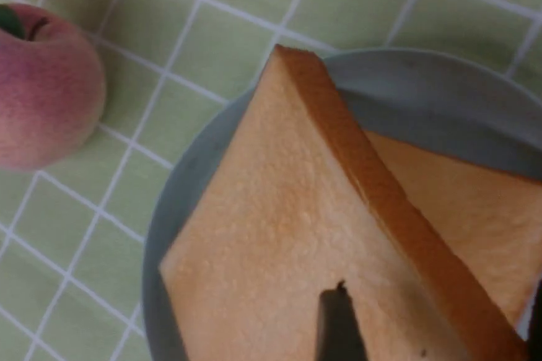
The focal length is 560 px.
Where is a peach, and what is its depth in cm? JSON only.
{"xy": [20, 80], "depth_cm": 24.6}
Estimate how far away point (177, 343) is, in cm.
26.1
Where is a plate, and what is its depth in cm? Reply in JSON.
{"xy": [428, 99], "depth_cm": 22.9}
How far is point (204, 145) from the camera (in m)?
0.261
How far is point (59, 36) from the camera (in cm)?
26.5
